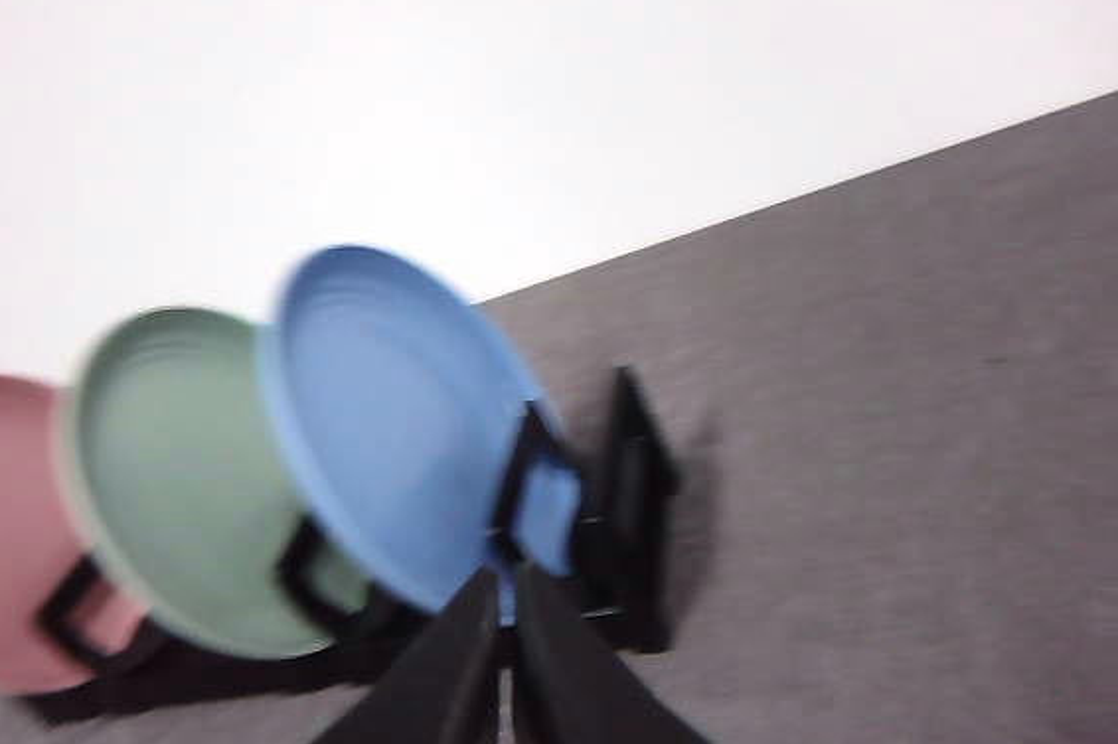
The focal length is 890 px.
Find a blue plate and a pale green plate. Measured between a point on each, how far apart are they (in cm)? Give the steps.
Blue plate: pixel (396, 393), depth: about 45.2 cm
Pale green plate: pixel (180, 494), depth: about 44.3 cm
Offset across the image: about 11.6 cm
Depth offset = 45.2 - 44.3 = 0.9 cm
Straight-line distance = sqrt(offset across the image^2 + depth offset^2) = sqrt(11.6^2 + 0.9^2) = 11.6 cm
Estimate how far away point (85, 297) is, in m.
0.920
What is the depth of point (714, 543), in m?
0.426
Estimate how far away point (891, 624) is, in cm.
34.8
